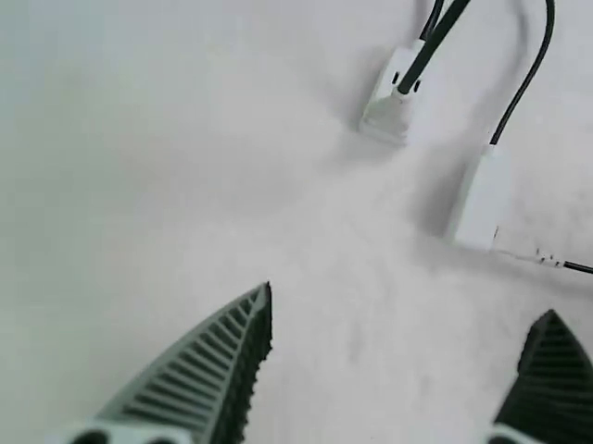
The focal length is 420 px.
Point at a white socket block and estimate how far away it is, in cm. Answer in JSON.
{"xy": [485, 194], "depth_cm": 23.7}
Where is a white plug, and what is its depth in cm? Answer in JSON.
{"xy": [387, 115], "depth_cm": 20.4}
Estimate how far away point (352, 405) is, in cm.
25.9
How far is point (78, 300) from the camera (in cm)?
27.7
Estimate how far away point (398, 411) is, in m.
0.256
